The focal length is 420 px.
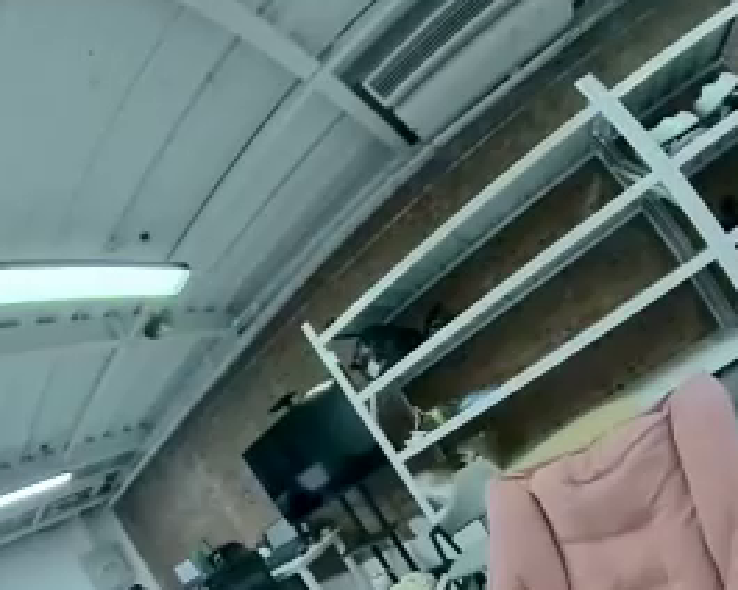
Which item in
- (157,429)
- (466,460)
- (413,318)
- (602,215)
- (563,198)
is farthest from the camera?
(157,429)

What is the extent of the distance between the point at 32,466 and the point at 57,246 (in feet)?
9.02

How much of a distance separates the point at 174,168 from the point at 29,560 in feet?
16.26

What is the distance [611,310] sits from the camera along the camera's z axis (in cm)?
250.5

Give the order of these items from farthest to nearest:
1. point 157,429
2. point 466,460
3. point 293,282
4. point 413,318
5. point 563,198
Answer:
point 157,429
point 293,282
point 413,318
point 563,198
point 466,460

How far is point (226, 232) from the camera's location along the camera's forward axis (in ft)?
9.95

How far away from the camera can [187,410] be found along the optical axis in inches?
160.55

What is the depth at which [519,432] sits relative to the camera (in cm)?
268.7

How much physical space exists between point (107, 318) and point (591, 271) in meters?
3.25

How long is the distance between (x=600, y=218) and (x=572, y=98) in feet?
3.92

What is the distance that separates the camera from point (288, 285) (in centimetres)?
350.2

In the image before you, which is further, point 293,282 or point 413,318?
point 293,282

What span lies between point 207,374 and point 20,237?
236.7 cm

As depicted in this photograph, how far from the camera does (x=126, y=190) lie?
217.4cm

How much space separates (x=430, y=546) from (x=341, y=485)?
0.90 m

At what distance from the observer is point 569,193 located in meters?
2.68

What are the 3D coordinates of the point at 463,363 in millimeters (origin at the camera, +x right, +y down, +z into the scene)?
(660, 452, 2897)

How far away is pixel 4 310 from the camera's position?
206.1cm

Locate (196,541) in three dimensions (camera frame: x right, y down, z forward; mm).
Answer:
(-2079, 2782, 4129)

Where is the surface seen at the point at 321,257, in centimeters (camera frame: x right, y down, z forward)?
(-36.5, -29.8, 339.6)

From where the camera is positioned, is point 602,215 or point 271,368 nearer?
point 602,215

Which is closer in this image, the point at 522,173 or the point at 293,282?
the point at 522,173

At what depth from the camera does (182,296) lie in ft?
10.71
